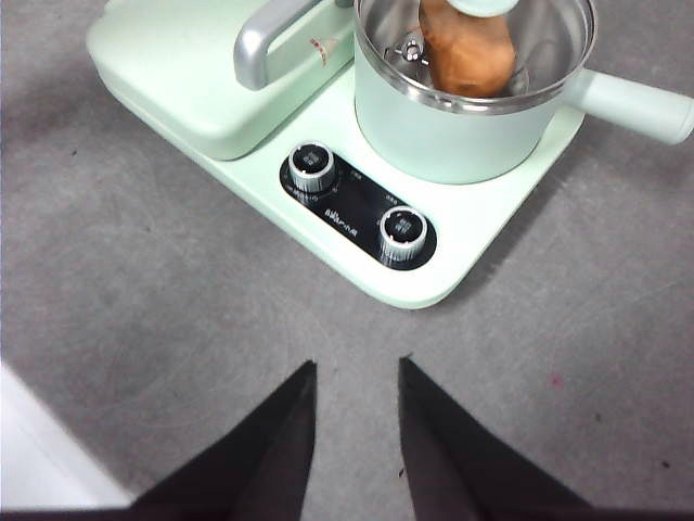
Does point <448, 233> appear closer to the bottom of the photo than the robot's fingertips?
No.
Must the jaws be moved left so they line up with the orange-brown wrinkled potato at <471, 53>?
no
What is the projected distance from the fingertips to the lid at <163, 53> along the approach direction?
12.0 inches more.
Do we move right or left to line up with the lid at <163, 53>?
Going by the photo, left.
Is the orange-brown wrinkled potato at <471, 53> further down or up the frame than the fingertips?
In the frame, the orange-brown wrinkled potato at <471, 53> appears further up.
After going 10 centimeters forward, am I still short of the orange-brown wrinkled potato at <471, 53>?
yes
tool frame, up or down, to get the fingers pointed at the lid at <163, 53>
Move up.
